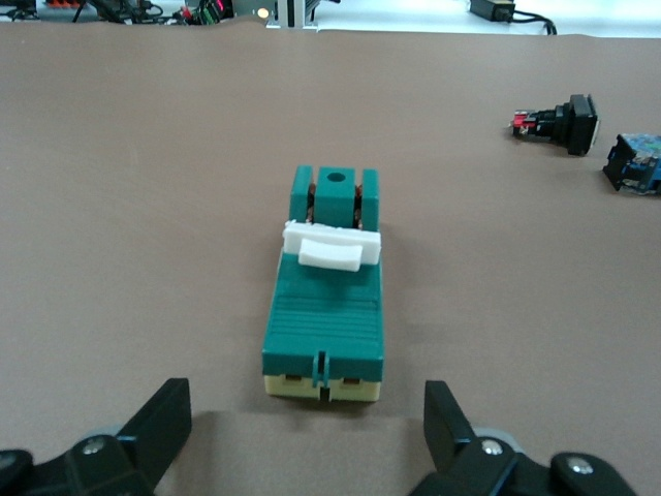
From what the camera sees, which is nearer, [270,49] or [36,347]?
[36,347]

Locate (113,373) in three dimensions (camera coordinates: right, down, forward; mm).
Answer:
(-90, 49, 162)

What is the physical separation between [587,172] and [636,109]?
174 millimetres

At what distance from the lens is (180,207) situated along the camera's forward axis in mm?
252

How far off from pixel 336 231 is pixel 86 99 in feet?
1.188

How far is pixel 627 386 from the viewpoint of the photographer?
16.3 cm

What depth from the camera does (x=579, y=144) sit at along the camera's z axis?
318 millimetres

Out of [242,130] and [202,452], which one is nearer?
[202,452]

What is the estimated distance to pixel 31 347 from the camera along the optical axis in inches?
6.69

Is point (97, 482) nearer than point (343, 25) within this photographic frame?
Yes

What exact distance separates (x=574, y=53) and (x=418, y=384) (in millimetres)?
605

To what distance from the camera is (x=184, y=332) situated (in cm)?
17.9

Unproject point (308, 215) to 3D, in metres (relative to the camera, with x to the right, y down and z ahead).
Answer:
(-0.012, -0.017, 0.188)

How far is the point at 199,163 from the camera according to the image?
296 millimetres

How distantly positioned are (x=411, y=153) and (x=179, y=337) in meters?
0.224

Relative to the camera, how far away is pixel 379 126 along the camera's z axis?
354 millimetres

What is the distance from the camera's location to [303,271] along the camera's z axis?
167mm

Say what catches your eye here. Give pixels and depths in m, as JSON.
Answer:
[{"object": "switch", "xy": [326, 310], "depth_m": 0.152}]
